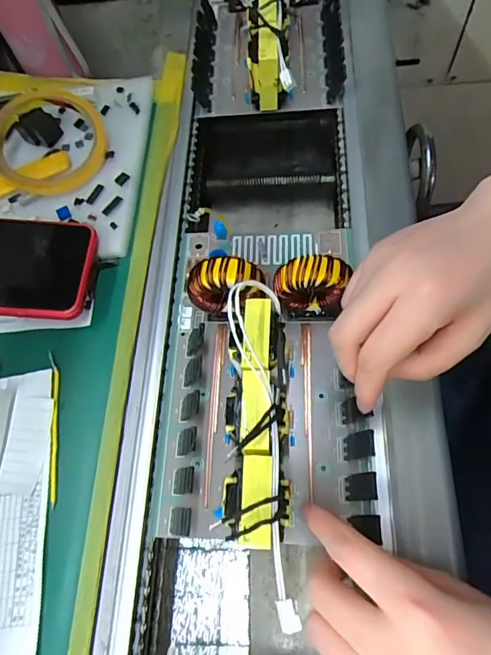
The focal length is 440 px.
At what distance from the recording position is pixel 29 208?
0.359 metres

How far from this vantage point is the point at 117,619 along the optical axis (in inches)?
9.58

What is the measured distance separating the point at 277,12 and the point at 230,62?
7.4 centimetres

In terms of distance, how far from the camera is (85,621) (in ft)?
0.778

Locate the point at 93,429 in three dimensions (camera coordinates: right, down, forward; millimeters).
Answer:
(-100, 68, 288)

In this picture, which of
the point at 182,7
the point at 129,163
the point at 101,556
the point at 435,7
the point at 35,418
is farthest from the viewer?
the point at 435,7

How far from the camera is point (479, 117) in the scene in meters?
0.738

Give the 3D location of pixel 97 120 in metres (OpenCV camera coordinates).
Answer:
(-0.124, -0.173, 0.374)

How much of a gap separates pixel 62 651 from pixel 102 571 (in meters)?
0.042

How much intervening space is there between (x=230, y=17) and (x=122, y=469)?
454 millimetres

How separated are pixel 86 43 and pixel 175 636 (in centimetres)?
72.9

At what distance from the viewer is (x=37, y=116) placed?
376mm

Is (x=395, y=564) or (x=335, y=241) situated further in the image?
(x=335, y=241)

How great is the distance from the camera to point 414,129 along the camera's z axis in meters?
0.444

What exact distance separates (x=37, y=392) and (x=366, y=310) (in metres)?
0.224

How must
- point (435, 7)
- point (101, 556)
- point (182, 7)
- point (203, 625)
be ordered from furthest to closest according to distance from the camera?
point (435, 7)
point (182, 7)
point (203, 625)
point (101, 556)

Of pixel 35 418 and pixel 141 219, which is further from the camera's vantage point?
pixel 141 219

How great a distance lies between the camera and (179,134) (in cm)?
39.7

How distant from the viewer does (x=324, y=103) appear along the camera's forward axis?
1.321 ft

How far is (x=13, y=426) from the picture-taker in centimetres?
29.3

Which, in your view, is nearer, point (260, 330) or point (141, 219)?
point (260, 330)

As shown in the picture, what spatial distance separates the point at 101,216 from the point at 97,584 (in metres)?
0.254

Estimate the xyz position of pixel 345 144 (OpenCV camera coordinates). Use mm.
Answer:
(84, -154, 382)
